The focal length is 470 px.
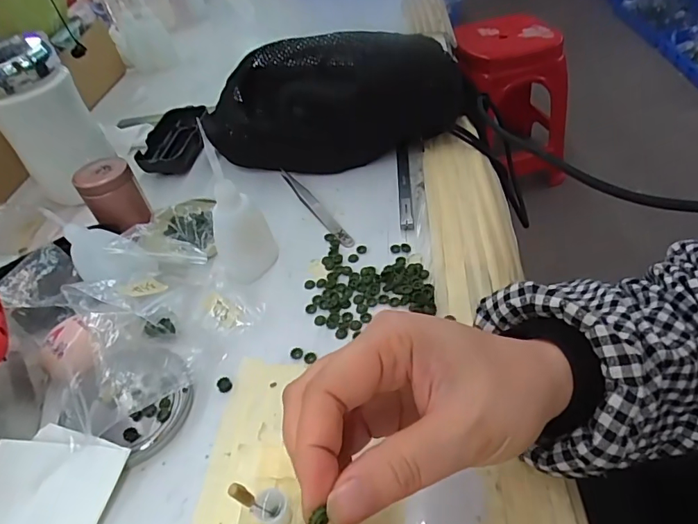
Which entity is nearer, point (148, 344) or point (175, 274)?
point (148, 344)

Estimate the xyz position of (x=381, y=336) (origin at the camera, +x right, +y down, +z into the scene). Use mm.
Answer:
(13, 30, 189)

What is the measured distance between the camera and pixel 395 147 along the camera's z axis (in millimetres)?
464

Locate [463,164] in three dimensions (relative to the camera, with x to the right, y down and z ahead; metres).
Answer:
(0.107, -0.091, 0.436)

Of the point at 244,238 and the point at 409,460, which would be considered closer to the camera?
the point at 409,460

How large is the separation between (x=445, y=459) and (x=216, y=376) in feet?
0.611

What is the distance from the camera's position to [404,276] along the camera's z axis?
34.6 cm

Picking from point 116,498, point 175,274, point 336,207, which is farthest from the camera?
point 336,207

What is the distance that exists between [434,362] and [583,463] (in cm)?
9.7

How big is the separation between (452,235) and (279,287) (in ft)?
0.461

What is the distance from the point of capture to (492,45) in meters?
1.399

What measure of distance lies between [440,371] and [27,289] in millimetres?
318

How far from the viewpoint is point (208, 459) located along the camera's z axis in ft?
0.910

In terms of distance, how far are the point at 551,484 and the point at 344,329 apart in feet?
0.499

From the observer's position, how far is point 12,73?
400 millimetres

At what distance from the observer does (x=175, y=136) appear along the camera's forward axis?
0.556 metres

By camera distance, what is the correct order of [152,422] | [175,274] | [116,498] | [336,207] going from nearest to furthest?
[116,498] → [152,422] → [175,274] → [336,207]

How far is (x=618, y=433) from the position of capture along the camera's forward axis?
0.685 ft

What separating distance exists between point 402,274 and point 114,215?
25.4 centimetres

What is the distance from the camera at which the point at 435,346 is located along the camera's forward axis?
19.1 cm

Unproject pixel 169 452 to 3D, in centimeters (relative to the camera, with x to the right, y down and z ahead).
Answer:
(-10.5, 11.1, 28.2)

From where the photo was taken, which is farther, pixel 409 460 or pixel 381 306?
pixel 381 306

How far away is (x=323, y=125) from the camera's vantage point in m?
0.419
